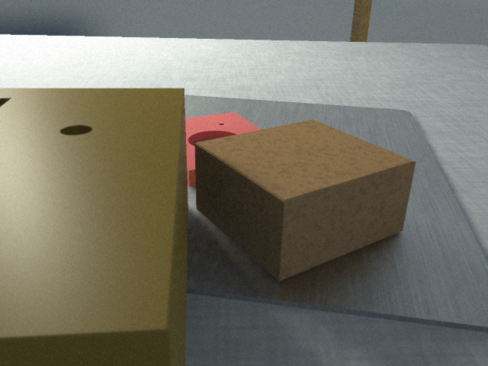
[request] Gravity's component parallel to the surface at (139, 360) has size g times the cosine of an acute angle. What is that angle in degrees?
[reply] 0
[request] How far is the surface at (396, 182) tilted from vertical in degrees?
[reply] 0
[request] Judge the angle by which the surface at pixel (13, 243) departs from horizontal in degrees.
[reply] 0
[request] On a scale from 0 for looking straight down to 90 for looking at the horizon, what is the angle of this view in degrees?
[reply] 64
